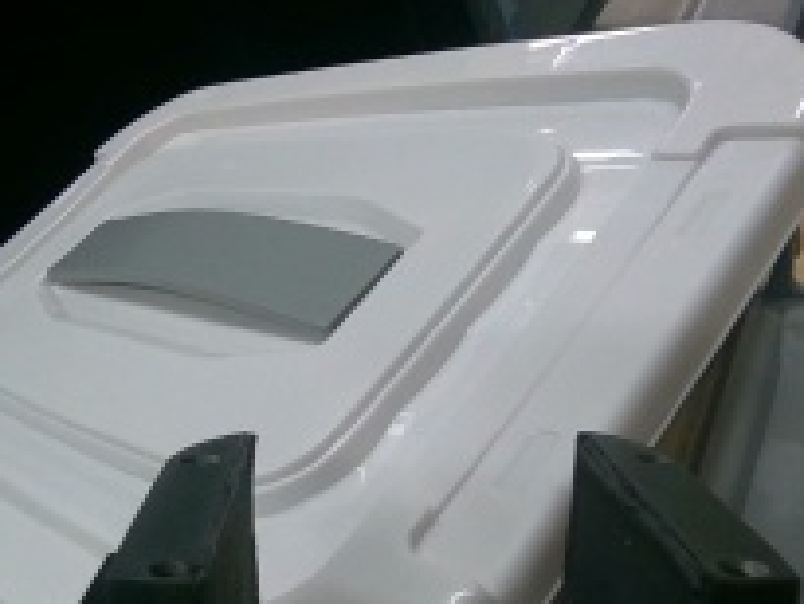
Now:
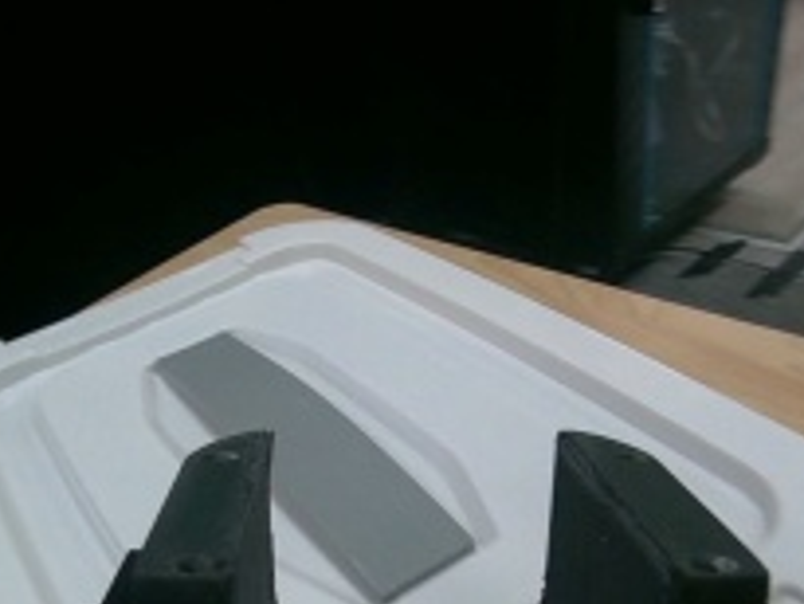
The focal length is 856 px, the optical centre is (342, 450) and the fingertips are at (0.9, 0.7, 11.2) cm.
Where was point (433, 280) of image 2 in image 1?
[296, 96]
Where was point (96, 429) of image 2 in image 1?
[16, 355]
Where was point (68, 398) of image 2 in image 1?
out of view
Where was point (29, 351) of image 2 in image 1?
out of view
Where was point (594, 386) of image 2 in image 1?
[471, 89]
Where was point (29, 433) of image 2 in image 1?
out of view
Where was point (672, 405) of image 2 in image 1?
[555, 63]
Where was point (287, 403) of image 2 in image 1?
[185, 233]
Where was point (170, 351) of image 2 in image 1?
[59, 258]
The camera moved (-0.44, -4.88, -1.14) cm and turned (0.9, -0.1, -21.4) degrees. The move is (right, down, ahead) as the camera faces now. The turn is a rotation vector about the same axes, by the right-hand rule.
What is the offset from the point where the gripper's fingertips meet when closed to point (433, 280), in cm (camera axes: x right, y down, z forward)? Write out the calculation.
In image 1: (296, 96)
Lens distortion: small
Without the rotation = (296, 96) rotated by (-0.9, 0.1, 21.4) degrees = (427, 119)
Parallax in y = 119 - 280 = -161 px
Pixels from centre = 119 - 450 = -331 px
Depth = (focal length * move down - pixels from centre * move ahead) / parallax = (856 * (-4.88) - (-331) * (-1.14)) / (-161) = (-4177.28 - 377.34) / (-161) = -4554.62 / (-161) = 28.3 cm
Right of the camera = (x - centre x) * depth / focal length = (433 - 342) * 28.3 / 856 = 3.0 cm
Down from the camera = (y - centre y) * depth / focal length = (280 - 450) * 28.3 / 856 = -5.6 cm
Offset = (right, down, depth) - fingertips = (3.0, -5.6, 28.3) - (0.9, 0.7, 11.2) = (2.1, -6.3, 17.1) cm
Between the fingers? no
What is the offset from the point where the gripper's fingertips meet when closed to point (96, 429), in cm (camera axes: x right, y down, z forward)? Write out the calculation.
In image 1: (16, 355)
Lens distortion: small
Without the rotation = (16, 355) rotated by (-0.9, 0.1, 21.4) degrees = (73, 257)
Parallax in y = 257 - 429 = -172 px
Pixels from centre = 257 - 450 = -193 px
Depth = (focal length * move down - pixels from centre * move ahead) / parallax = (856 * (-4.88) - (-193) * (-1.14)) / (-172) = (-4177.28 - 220.02) / (-172) = -4397.3 / (-172) = 25.6 cm
Right of the camera = (x - centre x) * depth / focal length = (96 - 342) * 25.6 / 856 = -7.4 cm
Down from the camera = (y - centre y) * depth / focal length = (429 - 450) * 25.6 / 856 = -0.6 cm
Offset = (right, down, depth) - fingertips = (-7.4, -0.6, 25.6) - (0.9, 0.7, 11.2) = (-8.3, -1.3, 14.4) cm
Between the fingers? no
